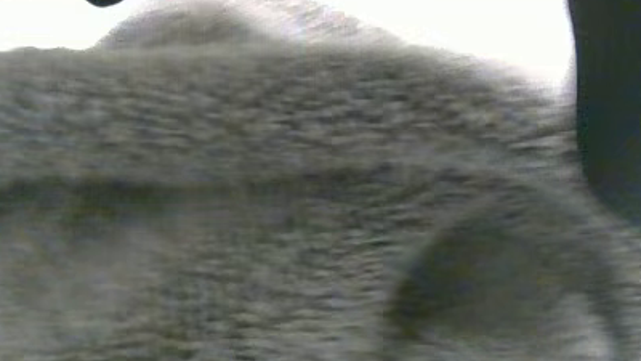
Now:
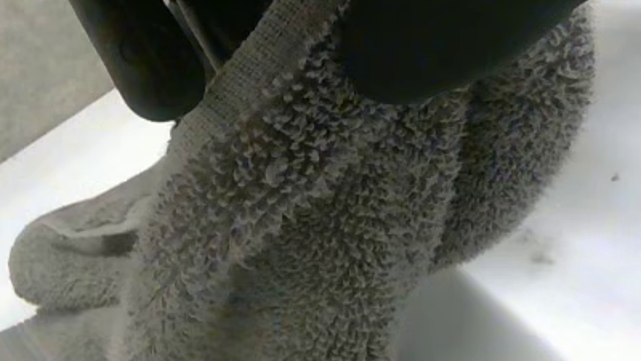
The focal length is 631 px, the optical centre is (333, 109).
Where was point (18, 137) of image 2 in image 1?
out of view
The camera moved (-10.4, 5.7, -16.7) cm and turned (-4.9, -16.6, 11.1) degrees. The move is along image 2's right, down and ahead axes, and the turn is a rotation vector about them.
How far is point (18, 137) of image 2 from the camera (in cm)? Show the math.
Match in image 1: out of view, so can't triangulate
Depth ≈ 78.0 cm
